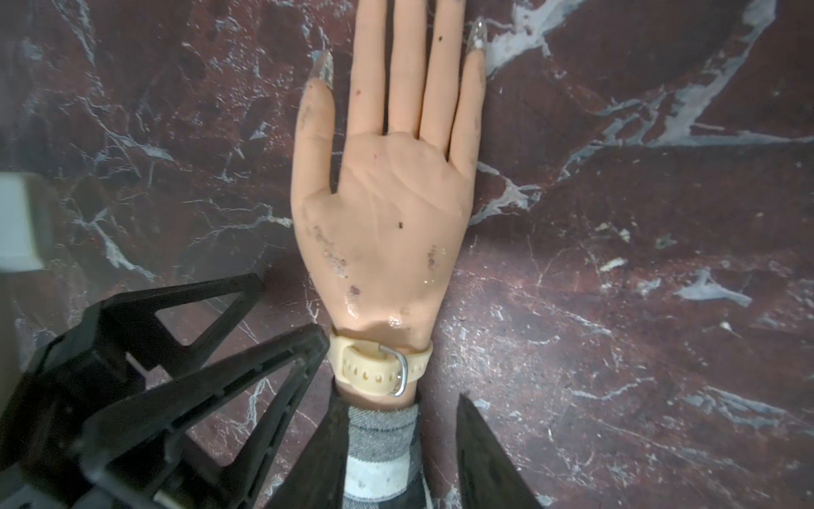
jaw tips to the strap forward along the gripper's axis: 3.5 centimetres
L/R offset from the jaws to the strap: Left 1.7 centimetres
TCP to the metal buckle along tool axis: 3.9 centimetres
